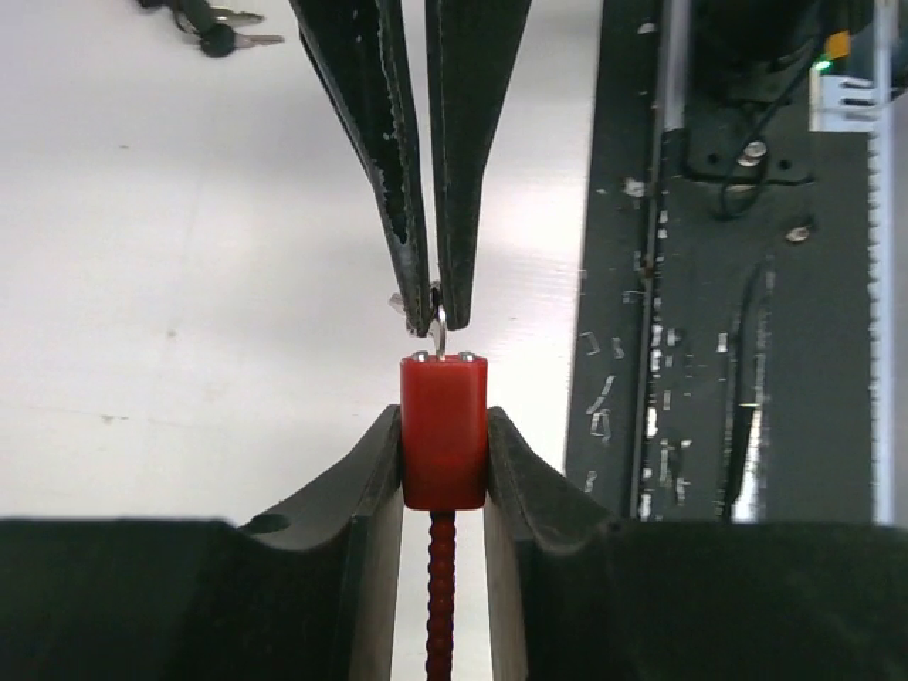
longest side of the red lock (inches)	1.2
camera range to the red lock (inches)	4.3
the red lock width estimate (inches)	0.7
